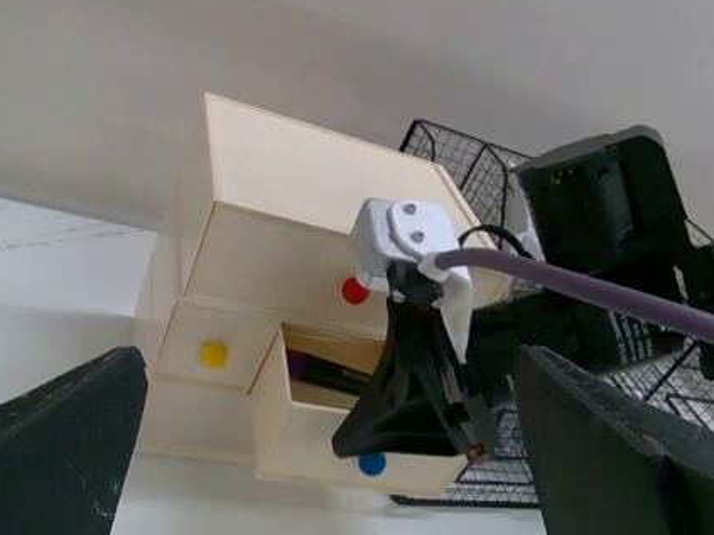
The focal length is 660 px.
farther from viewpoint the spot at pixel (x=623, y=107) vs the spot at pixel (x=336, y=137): spot at pixel (x=623, y=107)
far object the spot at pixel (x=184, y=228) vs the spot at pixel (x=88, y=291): spot at pixel (x=88, y=291)
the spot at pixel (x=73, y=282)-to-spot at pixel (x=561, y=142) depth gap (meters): 0.218
